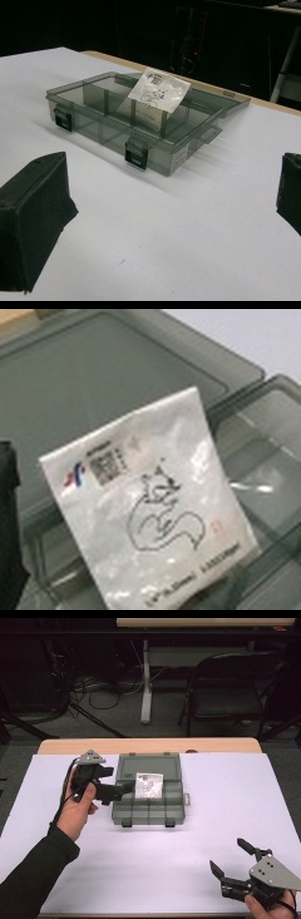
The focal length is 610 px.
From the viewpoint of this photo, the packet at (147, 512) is 25.0 centimeters away.
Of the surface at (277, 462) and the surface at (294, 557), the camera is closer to the surface at (294, 557).
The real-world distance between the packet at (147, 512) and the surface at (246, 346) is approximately 16.4 centimeters.
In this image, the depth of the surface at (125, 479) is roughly 24.9 centimeters.
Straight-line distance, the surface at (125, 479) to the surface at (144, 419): 2.6 centimeters.
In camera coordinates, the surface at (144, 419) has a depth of 25.5 centimeters.
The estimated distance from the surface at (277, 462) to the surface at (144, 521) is 9.8 centimeters.
